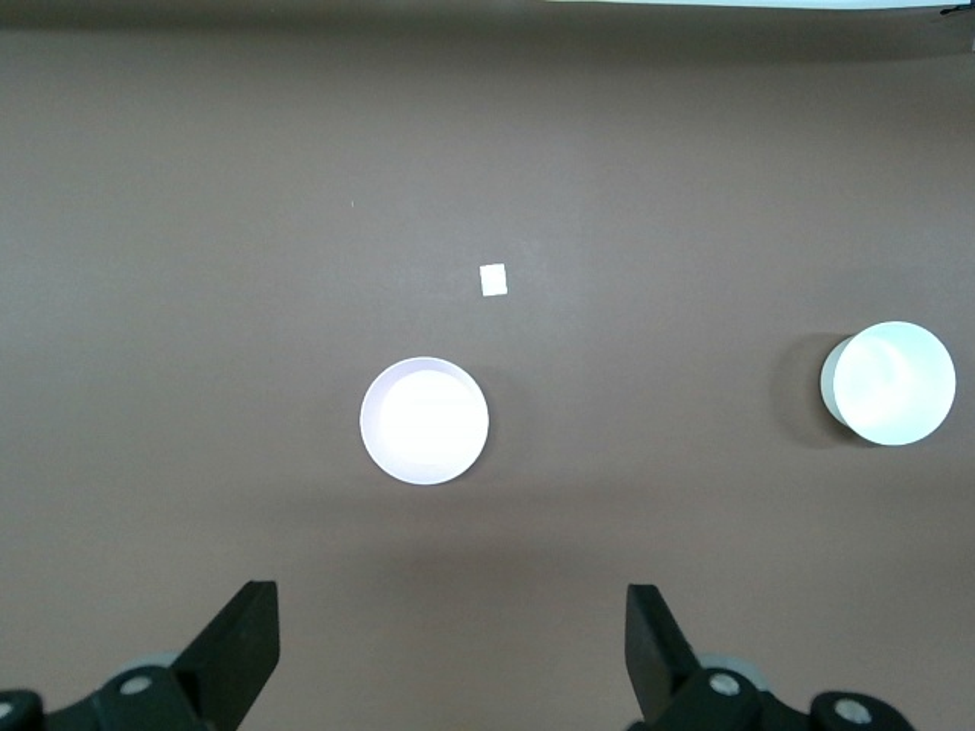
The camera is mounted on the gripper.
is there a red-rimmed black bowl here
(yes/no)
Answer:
no
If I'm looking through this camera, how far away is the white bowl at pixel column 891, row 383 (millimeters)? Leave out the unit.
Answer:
582
